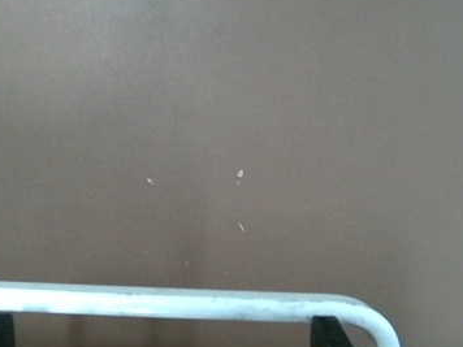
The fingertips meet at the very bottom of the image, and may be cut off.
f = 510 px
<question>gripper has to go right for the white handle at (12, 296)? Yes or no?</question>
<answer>No</answer>
